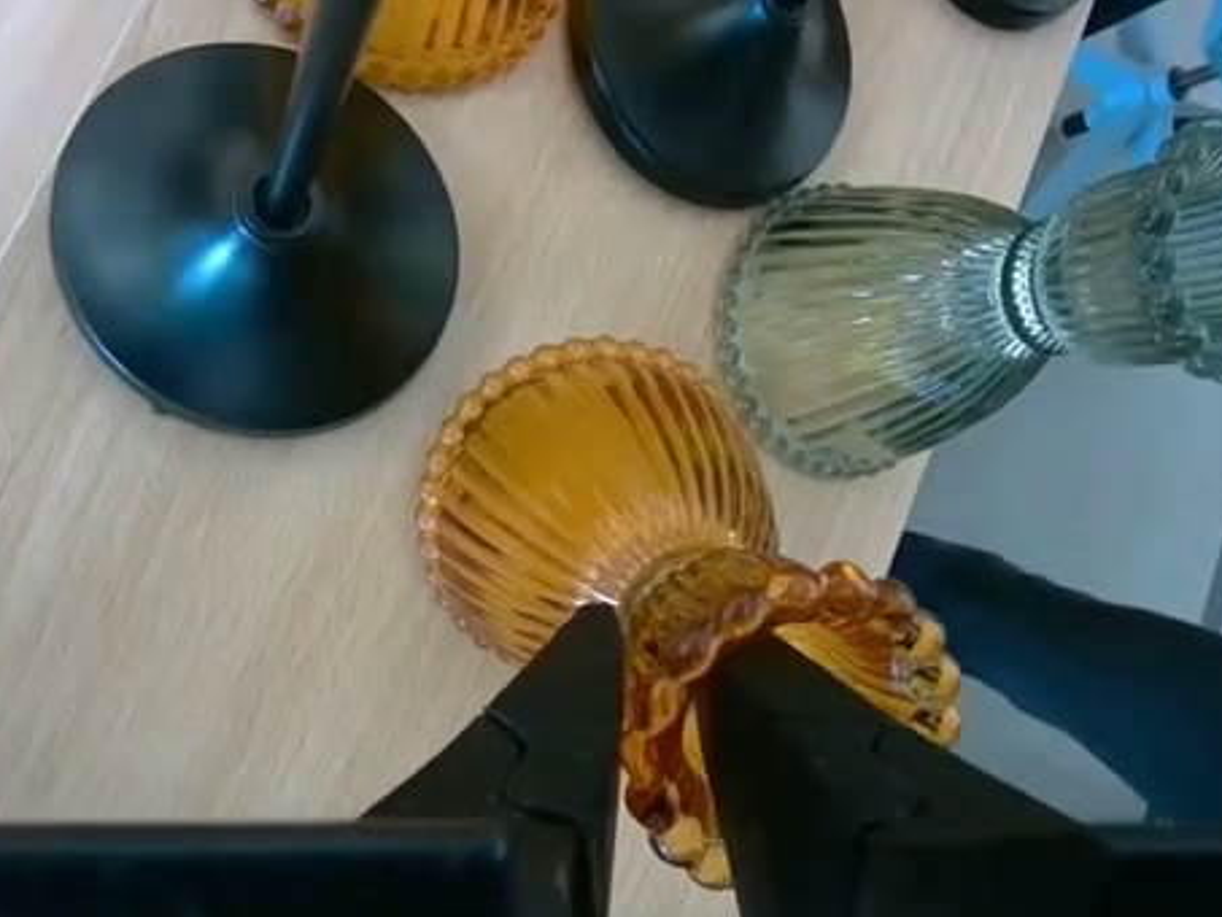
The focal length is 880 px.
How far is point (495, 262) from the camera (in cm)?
17.6
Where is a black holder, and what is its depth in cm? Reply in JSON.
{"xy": [252, 225], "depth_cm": 13.3}
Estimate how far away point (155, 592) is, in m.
0.152
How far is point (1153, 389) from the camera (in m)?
1.716
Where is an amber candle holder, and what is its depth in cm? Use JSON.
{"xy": [443, 39], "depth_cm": 16.5}
